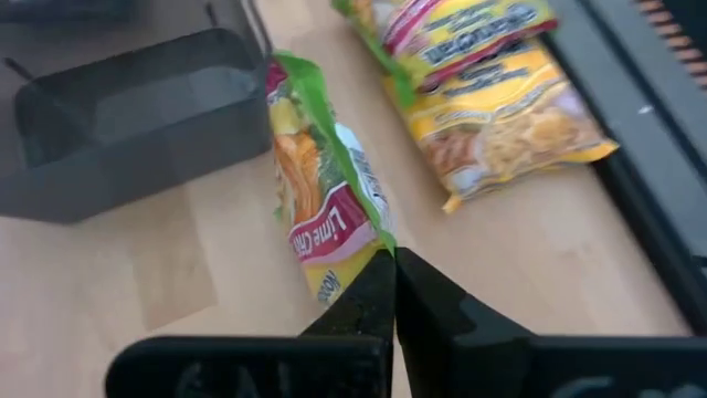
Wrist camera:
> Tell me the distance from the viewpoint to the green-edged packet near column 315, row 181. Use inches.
4.8
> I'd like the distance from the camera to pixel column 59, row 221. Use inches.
9.2
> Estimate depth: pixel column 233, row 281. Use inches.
9.5
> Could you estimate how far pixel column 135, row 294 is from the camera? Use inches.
9.3
